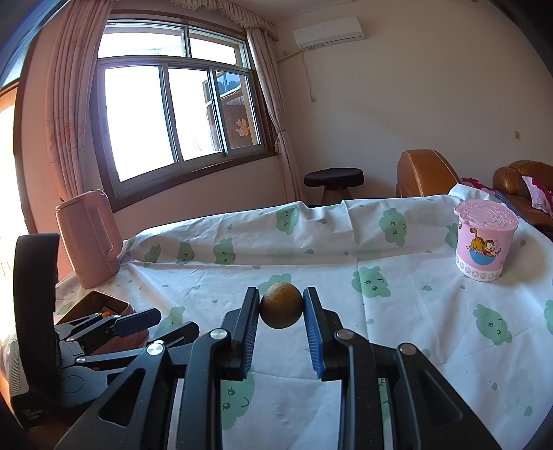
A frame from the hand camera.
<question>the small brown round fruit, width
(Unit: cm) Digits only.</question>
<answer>2.3</answer>
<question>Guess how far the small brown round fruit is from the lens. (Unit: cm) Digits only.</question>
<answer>10.9</answer>
